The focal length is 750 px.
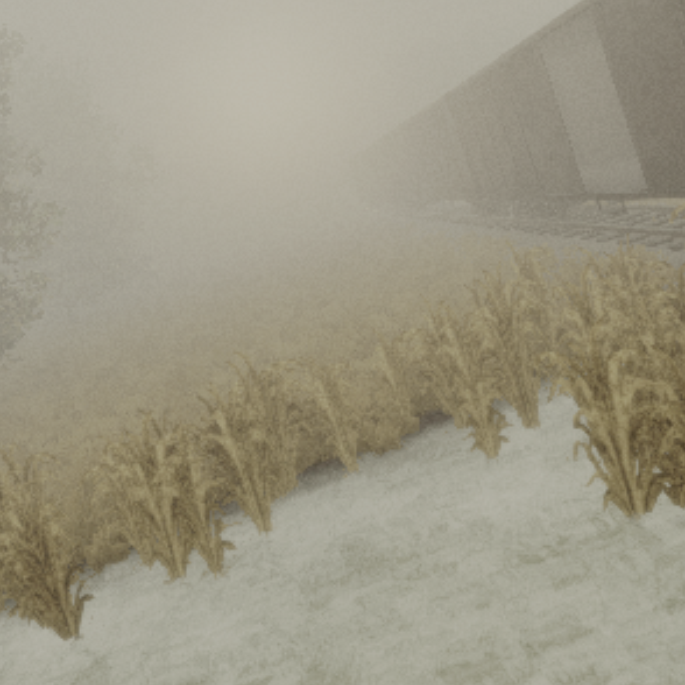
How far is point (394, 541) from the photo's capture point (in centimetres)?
873

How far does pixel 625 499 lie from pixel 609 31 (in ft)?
27.7

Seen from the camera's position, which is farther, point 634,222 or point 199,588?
point 634,222

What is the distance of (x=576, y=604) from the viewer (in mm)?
7043

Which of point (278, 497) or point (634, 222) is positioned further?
point (634, 222)

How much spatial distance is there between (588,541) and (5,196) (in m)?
17.9

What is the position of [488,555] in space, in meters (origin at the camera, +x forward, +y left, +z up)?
(8.04, -1.38, -1.98)

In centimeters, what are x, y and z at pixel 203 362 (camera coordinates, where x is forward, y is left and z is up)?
(1880, 350, -39)

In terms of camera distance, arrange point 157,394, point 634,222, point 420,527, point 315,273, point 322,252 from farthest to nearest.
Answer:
point 322,252, point 315,273, point 634,222, point 157,394, point 420,527

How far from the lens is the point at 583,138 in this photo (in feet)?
76.0

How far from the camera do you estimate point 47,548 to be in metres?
8.10

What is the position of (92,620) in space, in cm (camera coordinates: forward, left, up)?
(882, 280, -297)

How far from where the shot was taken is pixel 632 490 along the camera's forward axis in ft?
24.5

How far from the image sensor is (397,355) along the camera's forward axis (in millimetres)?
10809

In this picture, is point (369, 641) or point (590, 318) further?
point (590, 318)

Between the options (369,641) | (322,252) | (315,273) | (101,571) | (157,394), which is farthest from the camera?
(322,252)

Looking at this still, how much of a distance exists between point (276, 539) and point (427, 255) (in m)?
17.3

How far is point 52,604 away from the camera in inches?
322

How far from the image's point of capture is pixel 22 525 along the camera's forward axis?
9.04m

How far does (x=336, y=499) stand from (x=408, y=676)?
3.29 m
